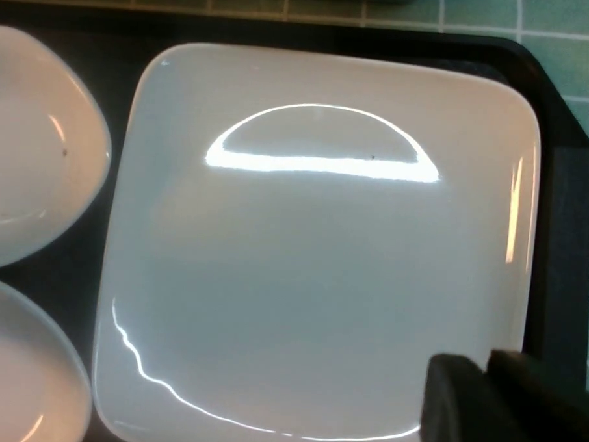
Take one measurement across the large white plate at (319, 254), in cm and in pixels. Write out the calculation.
Real span ~ 24.2 cm
Edge pixels: (107, 241), (527, 288)
Apparent span = sqrt((527 - 107)**2 + (288 - 241)**2) = 423 px
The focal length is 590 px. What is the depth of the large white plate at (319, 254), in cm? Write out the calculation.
Depth = focal length * real span / apparent span = 590 * 24.2 / 423 = 33.8 cm
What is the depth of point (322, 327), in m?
0.35
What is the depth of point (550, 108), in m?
0.34
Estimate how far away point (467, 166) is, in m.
0.35
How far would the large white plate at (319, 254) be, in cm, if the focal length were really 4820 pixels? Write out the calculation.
Depth = focal length * real span / apparent span = 4820 * 24.2 / 423 = 275.8 cm
